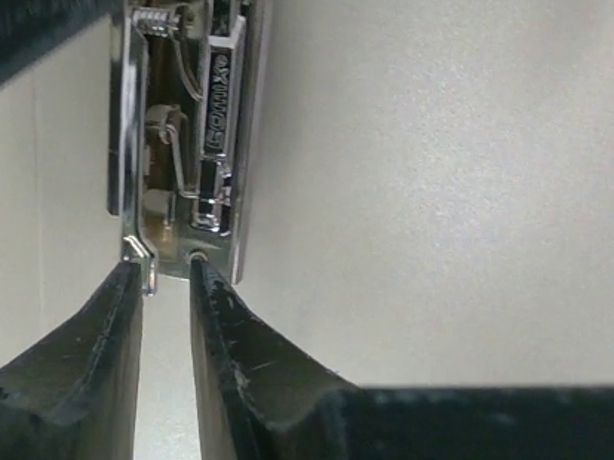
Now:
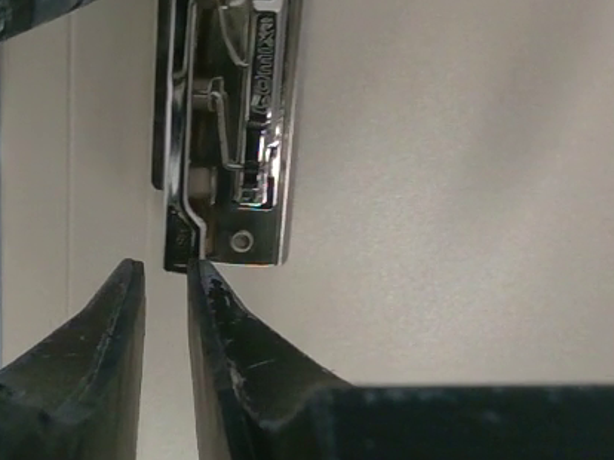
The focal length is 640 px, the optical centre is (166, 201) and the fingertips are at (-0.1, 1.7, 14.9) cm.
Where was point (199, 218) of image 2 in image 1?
[151, 243]
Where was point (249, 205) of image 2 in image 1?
[204, 229]
